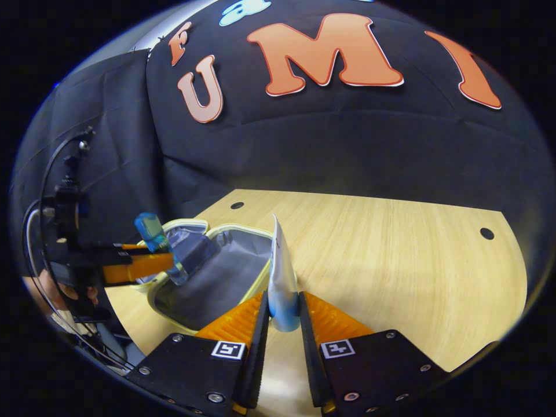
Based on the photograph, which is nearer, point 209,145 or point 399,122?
point 399,122

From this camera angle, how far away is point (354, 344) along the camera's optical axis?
58mm

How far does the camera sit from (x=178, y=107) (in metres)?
0.590

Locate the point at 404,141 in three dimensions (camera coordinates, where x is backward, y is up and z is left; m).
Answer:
(-0.348, 0.188, -0.305)

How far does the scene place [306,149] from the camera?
50.9 centimetres

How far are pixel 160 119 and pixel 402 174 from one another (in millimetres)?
1028

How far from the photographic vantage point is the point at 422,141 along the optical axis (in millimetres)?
318

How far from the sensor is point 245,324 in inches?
3.59

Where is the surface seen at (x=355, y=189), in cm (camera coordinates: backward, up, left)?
(-52.7, 6.8, -23.3)

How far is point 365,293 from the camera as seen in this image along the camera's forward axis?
0.278 metres

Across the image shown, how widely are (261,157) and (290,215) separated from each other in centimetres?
24.2

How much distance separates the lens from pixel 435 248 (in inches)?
11.83

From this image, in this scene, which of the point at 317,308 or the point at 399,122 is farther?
the point at 399,122

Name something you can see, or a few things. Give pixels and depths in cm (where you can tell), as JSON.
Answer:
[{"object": "wooden table", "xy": [400, 260], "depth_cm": 31.2}, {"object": "suitcase", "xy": [215, 275], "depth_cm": 38.8}, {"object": "blue bottle", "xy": [154, 234]}]

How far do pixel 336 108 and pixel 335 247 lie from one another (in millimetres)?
379

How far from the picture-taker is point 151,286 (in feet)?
1.000

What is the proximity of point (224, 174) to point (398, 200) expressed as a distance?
2.131ft

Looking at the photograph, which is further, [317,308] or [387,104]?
[387,104]
